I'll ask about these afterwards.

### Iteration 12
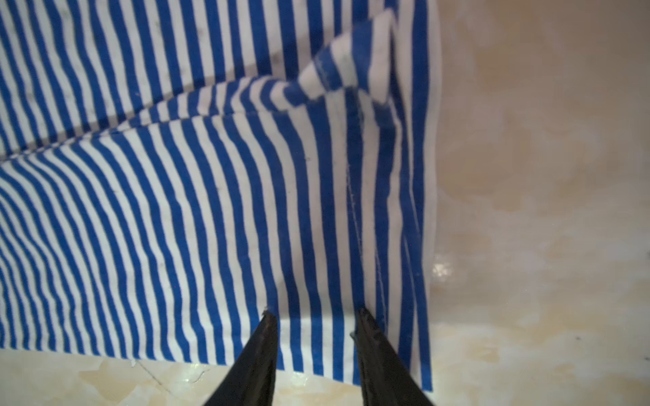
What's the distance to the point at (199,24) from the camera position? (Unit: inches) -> 3.1 inches.

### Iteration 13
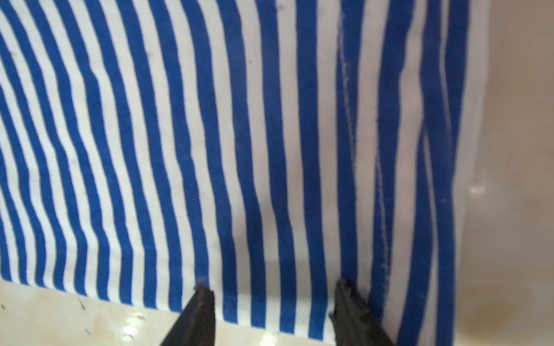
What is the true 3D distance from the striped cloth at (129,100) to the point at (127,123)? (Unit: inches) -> 0.3 inches.
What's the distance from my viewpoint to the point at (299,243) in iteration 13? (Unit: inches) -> 3.9 inches.

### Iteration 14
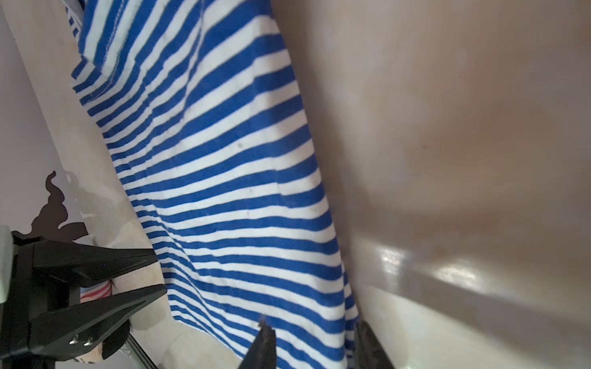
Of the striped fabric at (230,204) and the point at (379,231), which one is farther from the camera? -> The striped fabric at (230,204).
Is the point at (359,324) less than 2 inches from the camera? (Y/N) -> N.
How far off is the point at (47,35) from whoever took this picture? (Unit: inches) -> 13.0 inches.
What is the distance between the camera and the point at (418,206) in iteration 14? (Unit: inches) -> 3.4 inches.

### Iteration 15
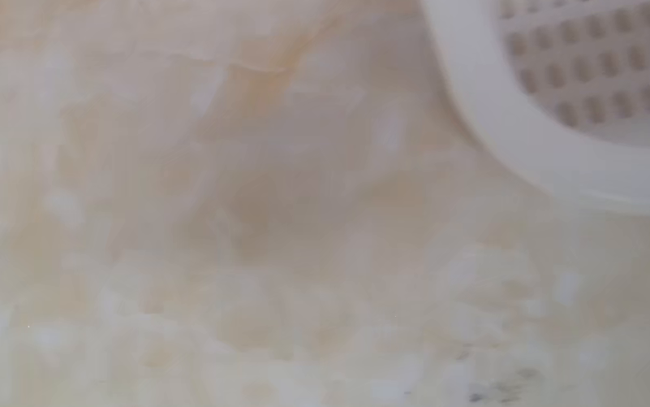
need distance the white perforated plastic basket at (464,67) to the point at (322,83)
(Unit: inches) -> 4.7 inches.
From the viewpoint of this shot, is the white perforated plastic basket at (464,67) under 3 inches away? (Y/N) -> N.
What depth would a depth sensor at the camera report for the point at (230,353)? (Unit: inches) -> 9.0 inches.
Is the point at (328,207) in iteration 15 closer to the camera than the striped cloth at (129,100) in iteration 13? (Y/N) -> N.
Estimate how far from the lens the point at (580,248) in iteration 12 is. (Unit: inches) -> 3.1 inches.
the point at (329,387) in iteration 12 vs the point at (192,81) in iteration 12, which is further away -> The point at (329,387) in iteration 12.
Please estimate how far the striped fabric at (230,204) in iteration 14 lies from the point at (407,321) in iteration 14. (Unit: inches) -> 3.5 inches.
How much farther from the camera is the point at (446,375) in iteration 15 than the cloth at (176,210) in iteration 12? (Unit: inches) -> 5.1 inches.
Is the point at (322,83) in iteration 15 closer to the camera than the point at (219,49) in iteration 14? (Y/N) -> N.
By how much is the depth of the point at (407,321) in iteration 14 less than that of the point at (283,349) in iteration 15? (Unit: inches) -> 5.0 inches.
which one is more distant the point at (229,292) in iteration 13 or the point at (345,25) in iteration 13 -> The point at (229,292) in iteration 13.
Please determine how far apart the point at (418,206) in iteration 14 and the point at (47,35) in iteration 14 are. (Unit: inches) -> 17.3 inches.
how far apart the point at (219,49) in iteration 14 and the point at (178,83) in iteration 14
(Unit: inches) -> 1.8 inches.
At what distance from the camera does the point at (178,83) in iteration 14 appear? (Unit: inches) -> 4.7 inches.
